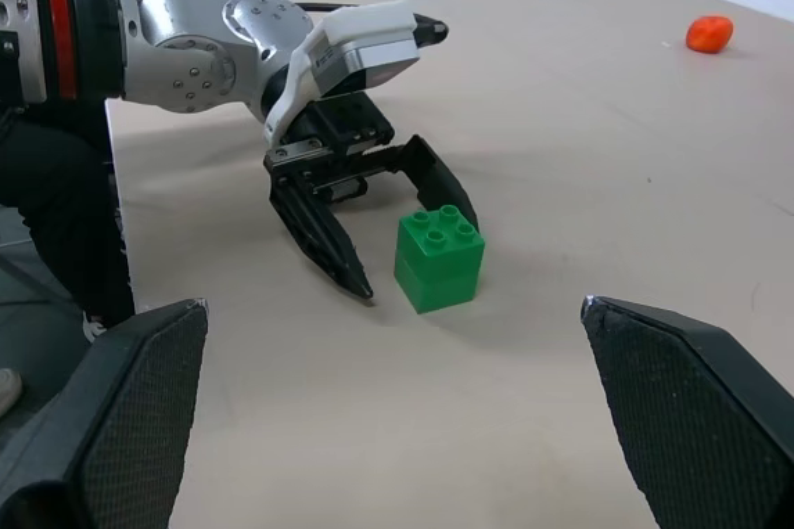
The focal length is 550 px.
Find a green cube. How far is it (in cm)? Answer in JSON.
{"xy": [438, 261], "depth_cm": 24.4}
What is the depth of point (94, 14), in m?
0.275
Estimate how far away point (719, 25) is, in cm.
51.3
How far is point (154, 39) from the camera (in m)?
0.281
